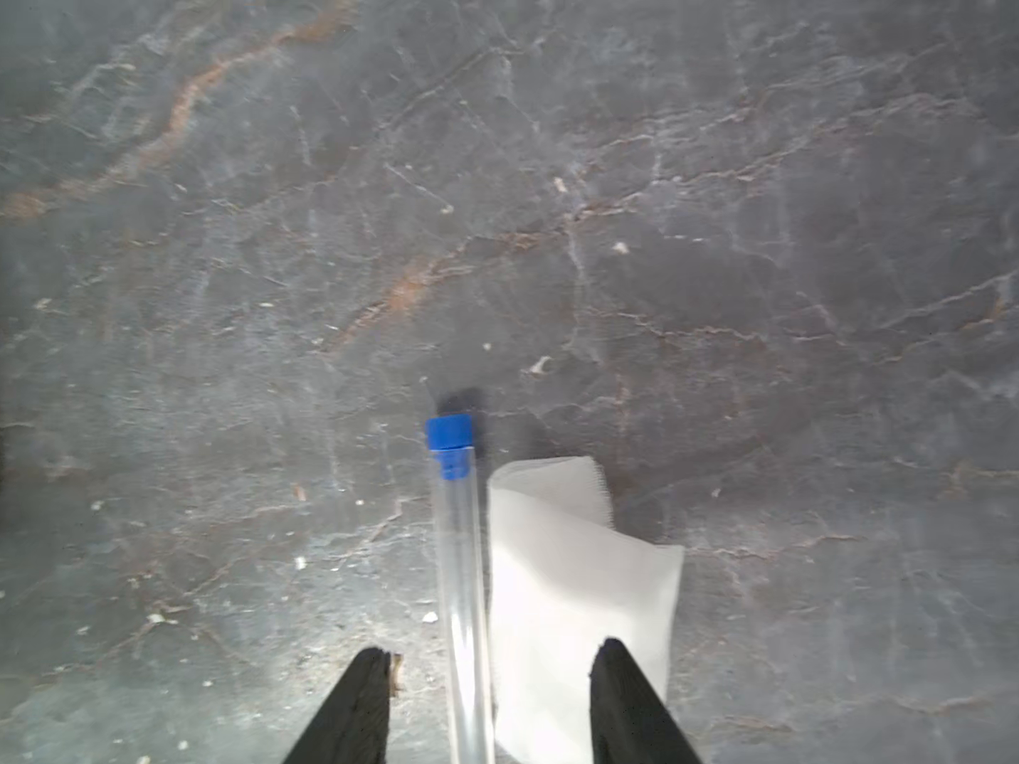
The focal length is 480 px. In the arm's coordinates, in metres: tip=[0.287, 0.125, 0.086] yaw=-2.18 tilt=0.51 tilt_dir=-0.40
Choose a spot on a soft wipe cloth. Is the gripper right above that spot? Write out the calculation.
Soft wipe cloth: pixel (582, 585)
Going straight down, the gripper lands at: (510, 574)
Gap right in the image ≈ 0.025 m
Gap up in the image ≈ -0.002 m
Image right, in the arm's axes = (cos(yaw), sin(yaw)) = (cos(-2.18), sin(-2.18)) = (-0.572, -0.820)
Image up, in the arm's axes = (-sin(yaw), cos(yaw)) = (0.820, -0.572)
Move = gap right · image right + gap up · image up = 0.025 · (-0.572, -0.820) + (-0.002) · (0.820, -0.572) = (-0.016, -0.019) m
Target = tip + move = (0.287, 0.125) + (-0.016, -0.019) = (0.271, 0.106) m
Distance to move = √((-0.016)² + (-0.019)²) = 0.025 m
Lined up (within 0.02 m)? 0.025 ≥ 0.02, so no
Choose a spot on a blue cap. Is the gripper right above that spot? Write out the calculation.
Blue cap: pixel (449, 428)
Going straight down, the gripper lands at: (510, 574)
Gap right in the image ≈ -0.022 m
Gap up in the image ≈ 0.048 m
Image right, in the arm's axes = (cos(yaw), sin(yaw)) = (cos(-2.18), sin(-2.18)) = (-0.572, -0.820)
Image up, in the arm's axes = (-sin(yaw), cos(yaw)) = (0.820, -0.572)
Move = gap right · image right + gap up · image up = -0.022 · (-0.572, -0.820) + 0.048 · (0.820, -0.572) = (0.052, -0.009) m
Target = tip + move = (0.287, 0.125) + (0.052, -0.009) = (0.339, 0.116) m
Distance to move = √(0.052² + (-0.009)²) = 0.053 m
Lined up (within 0.02 m)? 0.053 ≥ 0.02, so no
